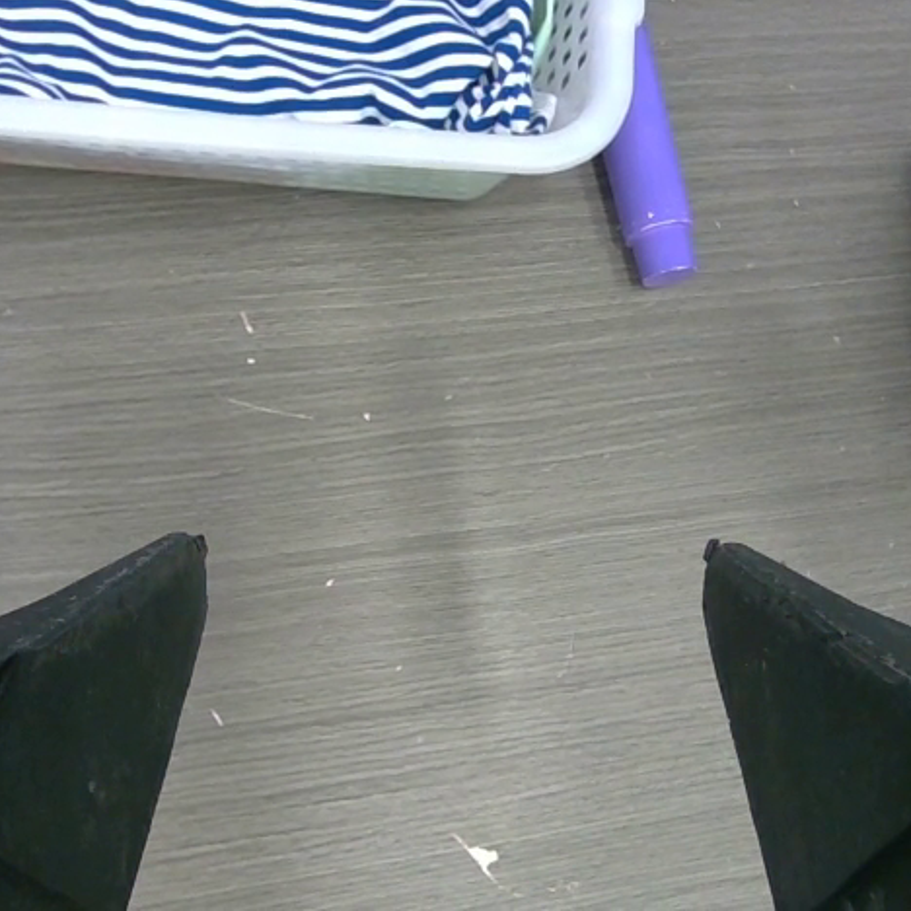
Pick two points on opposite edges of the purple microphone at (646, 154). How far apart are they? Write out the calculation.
Real size ≈ 3.2 cm
Endpoints: (605, 165), (675, 148)
Size in the image = sqrt((675 - 605)^2 + (165 - 148)^2) = 72 px
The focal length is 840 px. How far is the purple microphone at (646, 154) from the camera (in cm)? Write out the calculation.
Distance from the camera = focal length * real size / size in the image = 840 * 3.2 / 72 = 37.3 cm
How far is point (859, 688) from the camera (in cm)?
9.0
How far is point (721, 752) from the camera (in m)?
0.358
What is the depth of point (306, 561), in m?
0.354
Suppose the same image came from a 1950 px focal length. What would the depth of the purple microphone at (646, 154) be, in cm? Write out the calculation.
Distance from the camera = focal length * real size / size in the image = 1950 * 3.2 / 72 = 86.7 cm
